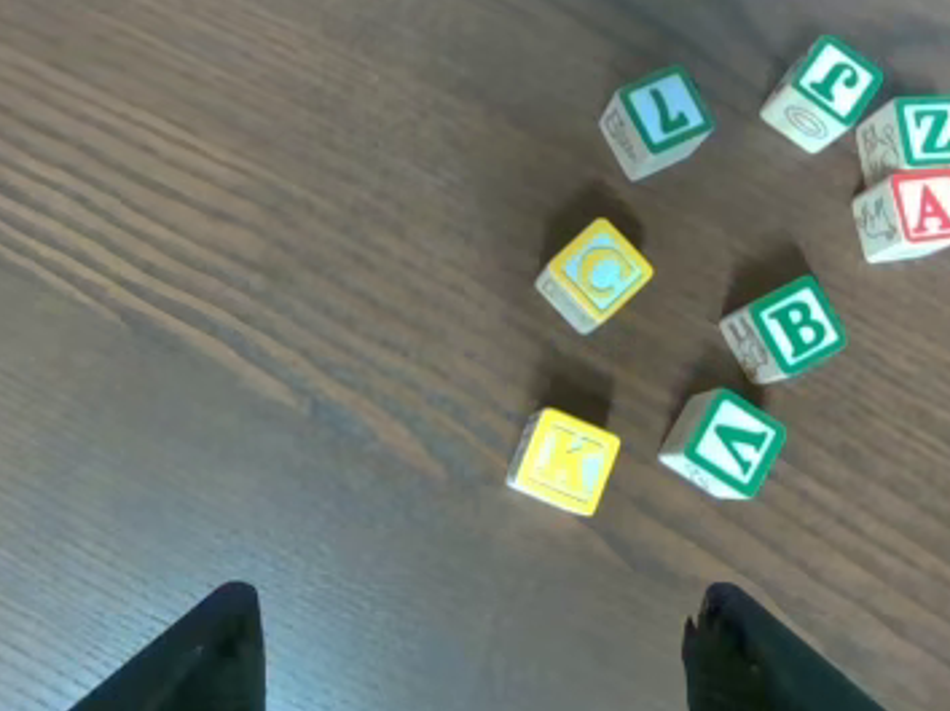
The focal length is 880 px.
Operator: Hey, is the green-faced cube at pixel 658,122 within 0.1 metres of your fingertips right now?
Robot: no
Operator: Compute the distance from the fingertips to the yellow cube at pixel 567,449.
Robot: approximately 0.217 metres
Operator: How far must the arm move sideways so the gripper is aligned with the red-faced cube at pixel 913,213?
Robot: right by 0.172 metres
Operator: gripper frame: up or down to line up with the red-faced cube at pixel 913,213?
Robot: down
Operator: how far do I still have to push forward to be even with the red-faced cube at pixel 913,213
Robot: approximately 0.253 metres
